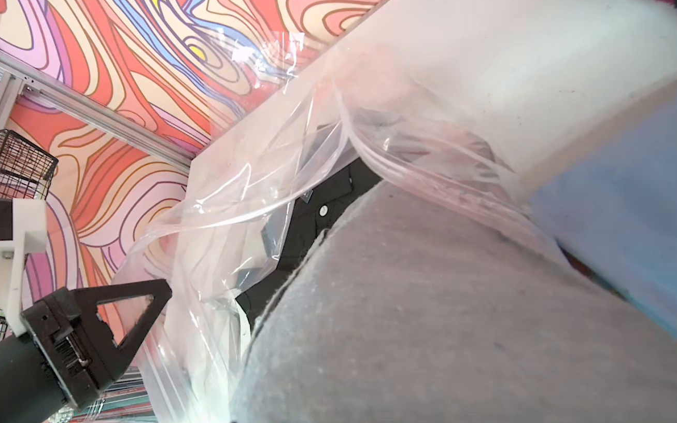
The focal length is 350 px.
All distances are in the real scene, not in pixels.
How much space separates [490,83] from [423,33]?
0.124 metres

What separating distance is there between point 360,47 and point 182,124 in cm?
43.8

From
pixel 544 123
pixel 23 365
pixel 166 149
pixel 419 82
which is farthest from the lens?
pixel 166 149

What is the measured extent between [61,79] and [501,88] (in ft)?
2.495

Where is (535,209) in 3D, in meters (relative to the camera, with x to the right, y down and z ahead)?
(0.121, 0.000, 0.257)

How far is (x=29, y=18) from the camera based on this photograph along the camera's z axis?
1.708 ft

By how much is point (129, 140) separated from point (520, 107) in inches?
29.34

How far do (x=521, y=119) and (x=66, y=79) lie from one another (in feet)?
2.536

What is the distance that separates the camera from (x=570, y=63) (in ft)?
1.101

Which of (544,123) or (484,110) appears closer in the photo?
(544,123)

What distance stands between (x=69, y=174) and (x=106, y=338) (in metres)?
0.589

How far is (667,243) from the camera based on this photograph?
207mm

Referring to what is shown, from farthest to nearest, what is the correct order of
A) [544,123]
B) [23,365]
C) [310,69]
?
[310,69], [544,123], [23,365]

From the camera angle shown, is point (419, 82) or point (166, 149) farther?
point (166, 149)

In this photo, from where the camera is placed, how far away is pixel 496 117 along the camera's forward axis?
1.166 feet

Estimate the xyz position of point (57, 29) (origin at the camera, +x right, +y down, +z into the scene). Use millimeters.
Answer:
(-490, -301, 543)

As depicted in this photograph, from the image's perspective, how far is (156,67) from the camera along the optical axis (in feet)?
2.049

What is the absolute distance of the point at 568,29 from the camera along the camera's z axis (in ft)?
1.144

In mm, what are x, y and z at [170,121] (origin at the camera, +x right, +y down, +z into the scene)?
(-380, -191, 742)

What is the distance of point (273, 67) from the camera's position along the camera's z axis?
0.641 metres

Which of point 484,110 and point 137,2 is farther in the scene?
point 137,2

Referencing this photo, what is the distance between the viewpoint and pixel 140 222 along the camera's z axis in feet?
2.328

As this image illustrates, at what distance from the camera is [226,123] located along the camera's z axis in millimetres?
755
